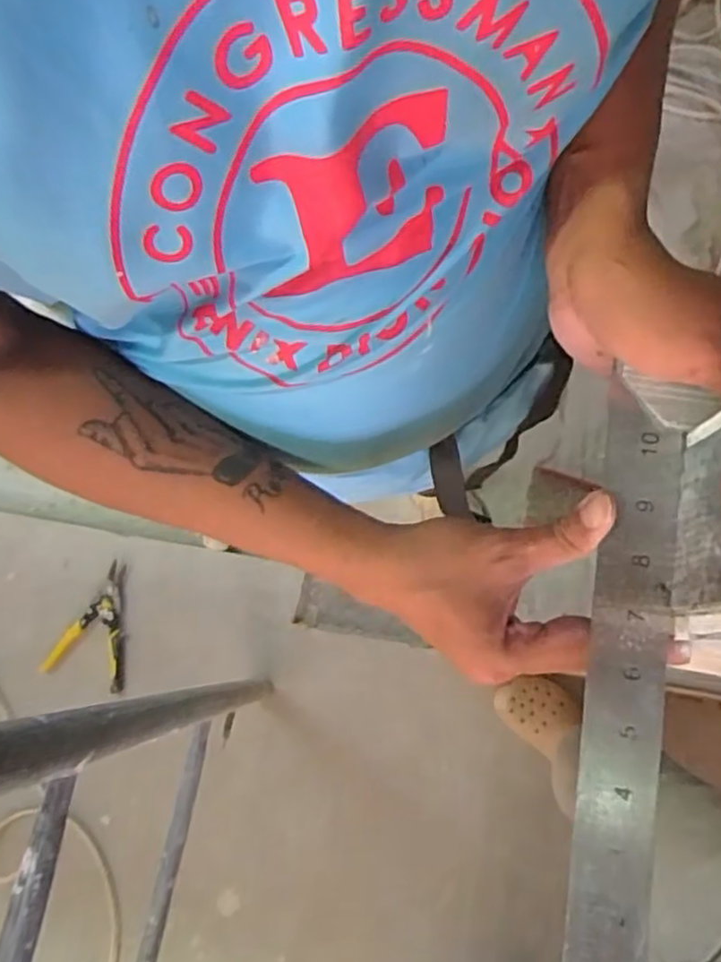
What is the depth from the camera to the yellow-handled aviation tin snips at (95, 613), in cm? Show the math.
Edges: (115, 560), (115, 695)
Real span parallel to the image plane: about 25.0 cm
Apparent span = 695 - 560 = 135 px
Focal length: about 690 px
Distance from the camera = focal length * real span / apparent span = 690 * 25.0 / 135 = 127.8 cm
